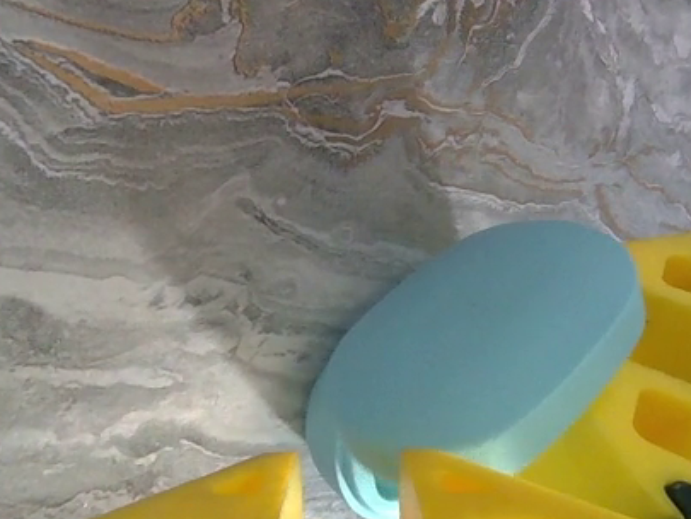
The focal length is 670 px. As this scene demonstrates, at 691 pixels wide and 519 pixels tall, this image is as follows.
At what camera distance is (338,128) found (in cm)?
12.8

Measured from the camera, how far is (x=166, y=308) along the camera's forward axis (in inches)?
4.50

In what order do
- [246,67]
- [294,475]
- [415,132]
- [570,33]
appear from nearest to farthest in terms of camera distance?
1. [294,475]
2. [246,67]
3. [415,132]
4. [570,33]

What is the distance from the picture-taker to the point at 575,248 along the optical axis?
0.395ft

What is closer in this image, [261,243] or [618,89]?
[261,243]

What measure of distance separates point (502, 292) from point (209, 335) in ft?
0.172

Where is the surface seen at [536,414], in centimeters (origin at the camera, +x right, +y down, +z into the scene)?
(2.8, 2.3, 10.0)

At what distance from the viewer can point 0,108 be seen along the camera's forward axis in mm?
92

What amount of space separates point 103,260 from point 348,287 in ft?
0.168

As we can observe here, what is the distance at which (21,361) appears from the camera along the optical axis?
0.333 feet

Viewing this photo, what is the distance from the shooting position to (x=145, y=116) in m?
0.105

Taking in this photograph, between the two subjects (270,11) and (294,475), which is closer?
(294,475)

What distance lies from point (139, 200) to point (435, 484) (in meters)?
0.063

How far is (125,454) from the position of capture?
0.116 metres

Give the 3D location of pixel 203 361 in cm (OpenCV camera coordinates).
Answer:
(-2.6, 1.8, 12.1)

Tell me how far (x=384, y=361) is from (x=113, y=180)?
55 millimetres

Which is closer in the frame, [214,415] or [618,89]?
[214,415]

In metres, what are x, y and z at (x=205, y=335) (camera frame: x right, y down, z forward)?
(-0.025, 0.014, 0.120)

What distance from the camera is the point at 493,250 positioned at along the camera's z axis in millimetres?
127

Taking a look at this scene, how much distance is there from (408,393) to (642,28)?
0.435ft

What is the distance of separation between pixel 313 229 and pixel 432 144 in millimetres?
34

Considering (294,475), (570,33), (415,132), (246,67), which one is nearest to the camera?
(294,475)

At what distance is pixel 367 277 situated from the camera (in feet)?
0.461
